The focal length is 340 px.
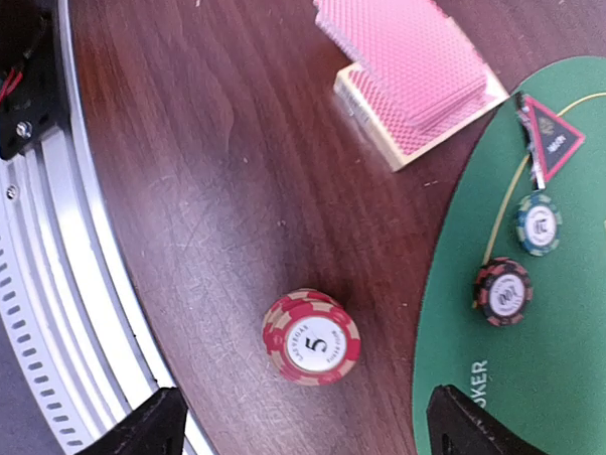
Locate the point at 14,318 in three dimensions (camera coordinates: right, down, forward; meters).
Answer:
(-0.214, 0.068, 0.185)

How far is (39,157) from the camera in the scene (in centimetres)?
19.1

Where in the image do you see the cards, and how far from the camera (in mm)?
(408, 69), 161 mm

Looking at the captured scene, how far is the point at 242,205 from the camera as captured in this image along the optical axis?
0.636 ft

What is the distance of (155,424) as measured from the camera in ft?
0.246

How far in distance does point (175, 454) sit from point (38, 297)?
0.178 meters

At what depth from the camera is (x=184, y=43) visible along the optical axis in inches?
7.74

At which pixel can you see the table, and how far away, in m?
(176, 189), 0.193 m

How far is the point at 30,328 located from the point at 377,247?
0.248 meters

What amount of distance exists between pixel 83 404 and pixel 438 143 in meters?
0.298

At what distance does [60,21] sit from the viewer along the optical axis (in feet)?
0.641

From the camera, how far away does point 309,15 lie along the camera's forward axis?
199 millimetres

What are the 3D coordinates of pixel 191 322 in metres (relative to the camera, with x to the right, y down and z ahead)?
(-0.066, 0.057, 0.191)

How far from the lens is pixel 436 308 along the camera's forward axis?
19.2 cm

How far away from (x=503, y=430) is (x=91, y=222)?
23.1 cm

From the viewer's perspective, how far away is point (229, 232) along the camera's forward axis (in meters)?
0.193
